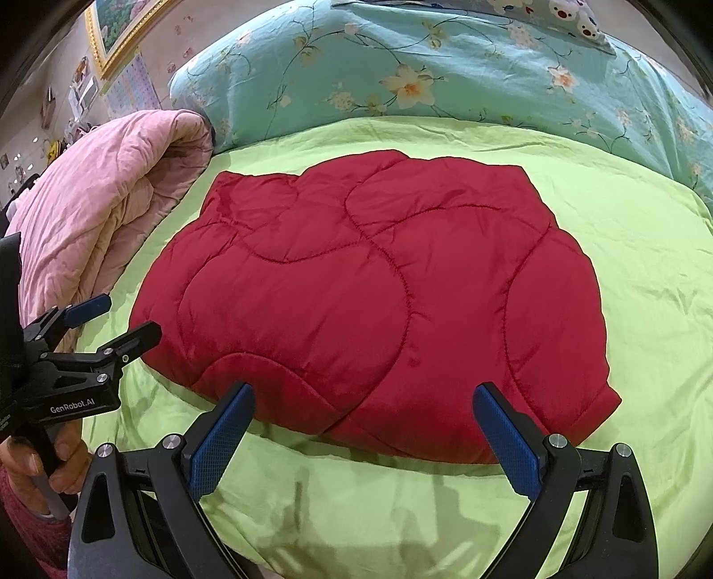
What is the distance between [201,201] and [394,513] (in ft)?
2.25

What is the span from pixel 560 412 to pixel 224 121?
2.801 ft

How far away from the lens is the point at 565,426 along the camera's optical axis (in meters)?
0.12

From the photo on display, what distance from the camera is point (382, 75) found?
0.41 m

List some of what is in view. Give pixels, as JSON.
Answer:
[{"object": "green bed sheet", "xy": [645, 276]}]

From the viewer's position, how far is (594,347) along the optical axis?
12.9cm

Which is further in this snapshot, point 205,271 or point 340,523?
point 205,271

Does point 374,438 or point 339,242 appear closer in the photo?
point 374,438

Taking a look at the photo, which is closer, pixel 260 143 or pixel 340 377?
pixel 340 377

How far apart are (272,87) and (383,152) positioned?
1.393ft

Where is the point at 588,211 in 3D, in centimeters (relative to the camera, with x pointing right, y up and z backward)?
(34.5, 14.1, -29.1)

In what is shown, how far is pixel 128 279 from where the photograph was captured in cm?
44.1

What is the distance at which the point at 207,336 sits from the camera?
7.56 inches

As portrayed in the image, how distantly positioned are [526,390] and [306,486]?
0.18 metres

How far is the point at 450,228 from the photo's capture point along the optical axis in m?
0.19

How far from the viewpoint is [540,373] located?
0.14 metres

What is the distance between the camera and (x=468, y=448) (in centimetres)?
14.0

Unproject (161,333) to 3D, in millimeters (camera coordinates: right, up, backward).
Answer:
(-137, -20, -153)
